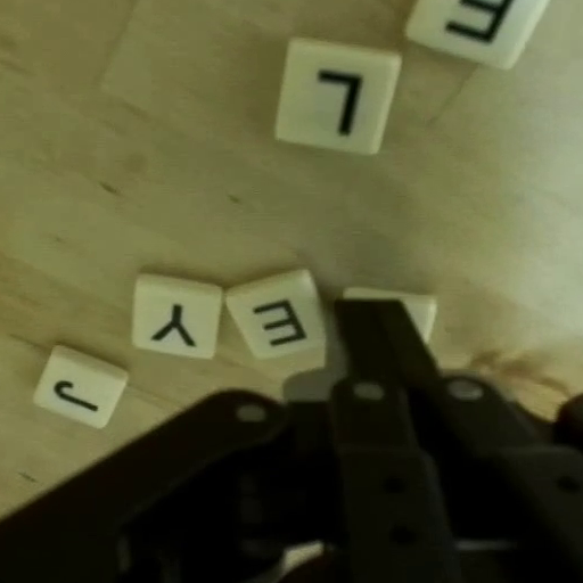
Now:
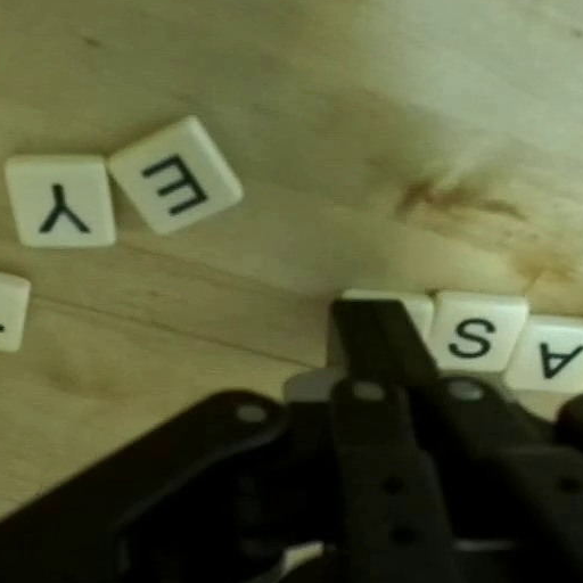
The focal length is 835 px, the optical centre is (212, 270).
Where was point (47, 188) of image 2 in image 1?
[168, 306]
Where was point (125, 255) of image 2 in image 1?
[221, 367]
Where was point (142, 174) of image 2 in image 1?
[254, 310]
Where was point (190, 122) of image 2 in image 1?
[303, 274]
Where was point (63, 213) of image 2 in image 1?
[176, 327]
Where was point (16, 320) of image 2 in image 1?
[109, 403]
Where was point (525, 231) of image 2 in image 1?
hidden
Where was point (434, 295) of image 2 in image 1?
hidden
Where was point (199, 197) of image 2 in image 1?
[298, 335]
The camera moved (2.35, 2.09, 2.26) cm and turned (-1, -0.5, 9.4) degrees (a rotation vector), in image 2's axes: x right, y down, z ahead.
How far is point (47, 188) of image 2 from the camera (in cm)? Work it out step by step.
Same point in image 1: (168, 306)
Lens distortion: small
Without the rotation = (168, 306) rotated by (1, 0.5, -9.4) degrees = (181, 298)
Shift in x = 181 - 47 = 134 px
Pixels from centre = 181 - 212 = -31 px
Depth = (focal length * move right - pixels from centre * move ahead) / shift = (835 * 2.35 - (-31) * 2.26) / 134 = (1962.25 - (-70.06)) / 134 = 2032.31 / 134 = 15.2 cm
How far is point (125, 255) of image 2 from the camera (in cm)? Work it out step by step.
Same point in image 1: (221, 367)
Lens distortion: small
Without the rotation = (221, 367) rotated by (1, 0.5, -9.4) degrees = (243, 349)
Shift in x = 243 - 125 = 118 px
Pixels from centre = 243 - 212 = 31 px
Depth = (focal length * move right - pixels from centre * move ahead) / shift = (835 * 2.35 - 31 * 2.26) / 118 = (1962.25 - 70.06) / 118 = 1892.19 / 118 = 16.0 cm
